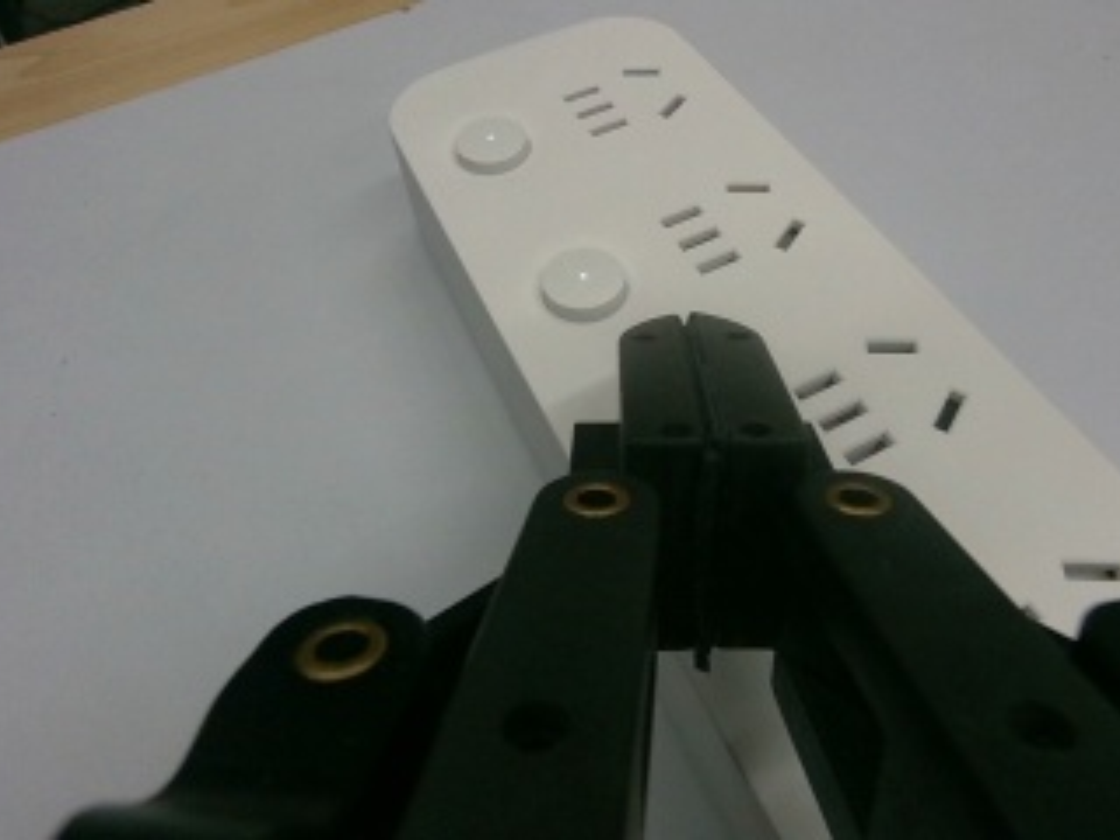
[INFO] the round buttons aperture needed: 1.4 cm
